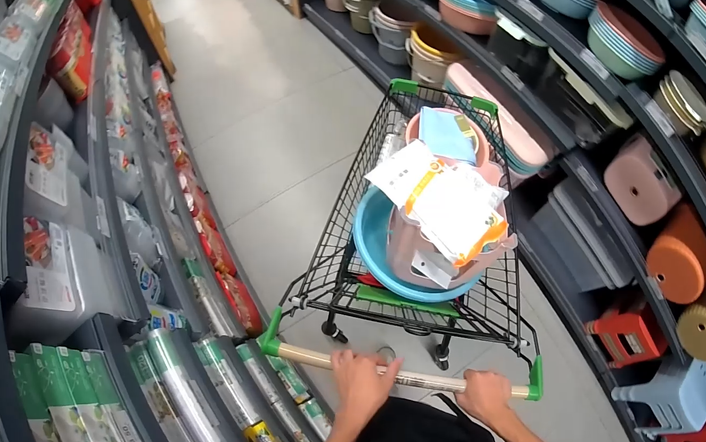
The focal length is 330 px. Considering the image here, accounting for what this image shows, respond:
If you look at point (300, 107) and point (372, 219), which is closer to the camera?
point (372, 219)

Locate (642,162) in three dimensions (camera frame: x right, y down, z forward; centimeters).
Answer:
(93.5, -21.6, 75.6)

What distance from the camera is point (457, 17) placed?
106.1cm

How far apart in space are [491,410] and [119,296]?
26.22 inches

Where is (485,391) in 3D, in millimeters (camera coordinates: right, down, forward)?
(218, 288, 468)

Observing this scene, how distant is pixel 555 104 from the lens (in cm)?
97.9

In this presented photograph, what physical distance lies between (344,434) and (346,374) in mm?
100

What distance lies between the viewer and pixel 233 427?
1.755 feet

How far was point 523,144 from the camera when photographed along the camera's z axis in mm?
1123

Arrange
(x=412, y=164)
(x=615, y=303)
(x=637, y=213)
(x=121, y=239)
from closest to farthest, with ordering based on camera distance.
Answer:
1. (x=121, y=239)
2. (x=412, y=164)
3. (x=637, y=213)
4. (x=615, y=303)

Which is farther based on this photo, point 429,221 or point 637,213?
point 637,213

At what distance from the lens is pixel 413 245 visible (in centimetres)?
69.1

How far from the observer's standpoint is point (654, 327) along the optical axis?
0.85 m

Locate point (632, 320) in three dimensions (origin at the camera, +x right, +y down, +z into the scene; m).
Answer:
(1.164, 0.403, 0.961)

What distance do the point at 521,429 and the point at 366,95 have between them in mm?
1866

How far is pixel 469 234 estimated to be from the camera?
632 millimetres

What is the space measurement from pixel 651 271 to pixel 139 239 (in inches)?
61.45

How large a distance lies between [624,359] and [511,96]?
4.214ft

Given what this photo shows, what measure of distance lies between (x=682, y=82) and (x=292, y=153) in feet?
6.28

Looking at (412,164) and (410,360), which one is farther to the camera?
(410,360)

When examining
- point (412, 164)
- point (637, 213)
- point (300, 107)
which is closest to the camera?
point (412, 164)

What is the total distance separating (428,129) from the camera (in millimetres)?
922

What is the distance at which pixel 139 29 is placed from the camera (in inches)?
65.12
